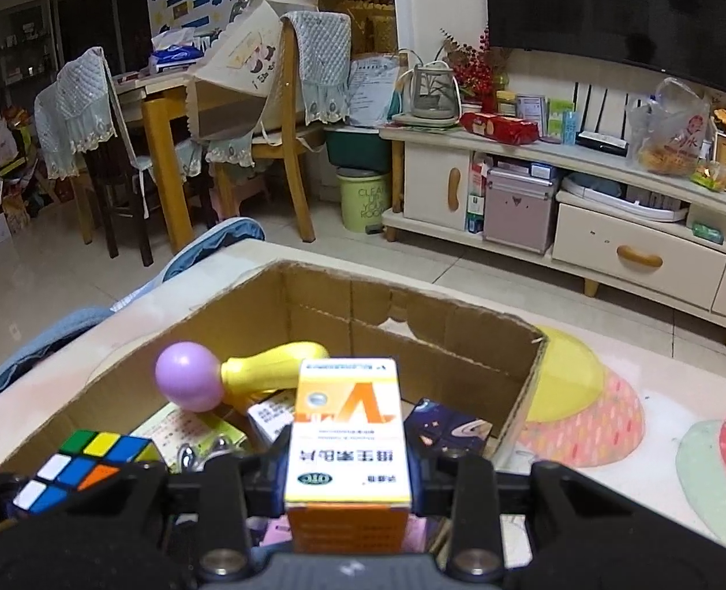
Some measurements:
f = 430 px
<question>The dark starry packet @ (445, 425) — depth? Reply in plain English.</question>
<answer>The dark starry packet @ (445, 425) sits about 24.8 centimetres away.</answer>
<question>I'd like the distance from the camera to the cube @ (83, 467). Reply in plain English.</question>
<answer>The cube @ (83, 467) sits about 13.0 centimetres away.</answer>
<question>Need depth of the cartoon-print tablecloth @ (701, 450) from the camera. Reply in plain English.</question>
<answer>About 24.4 centimetres from the camera.</answer>
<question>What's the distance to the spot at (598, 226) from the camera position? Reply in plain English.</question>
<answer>I'd estimate 105.7 centimetres.</answer>
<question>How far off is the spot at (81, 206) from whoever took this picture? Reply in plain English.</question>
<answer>Depth: 188.2 centimetres.</answer>
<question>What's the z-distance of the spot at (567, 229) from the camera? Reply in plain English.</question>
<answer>Close to 111.5 centimetres.</answer>
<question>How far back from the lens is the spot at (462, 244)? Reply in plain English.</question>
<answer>It's roughly 149.5 centimetres from the lens.</answer>
